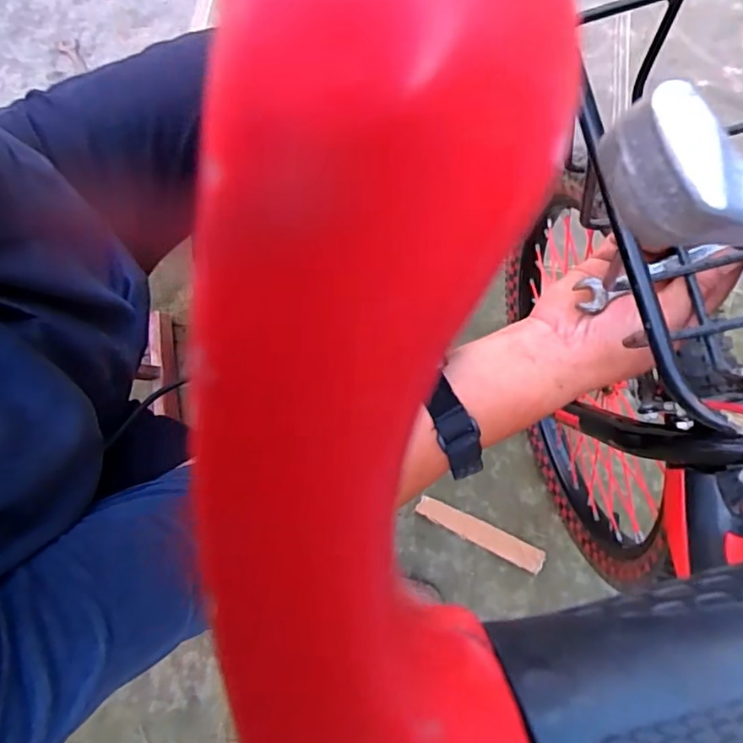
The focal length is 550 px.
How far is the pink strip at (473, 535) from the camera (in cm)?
84.3
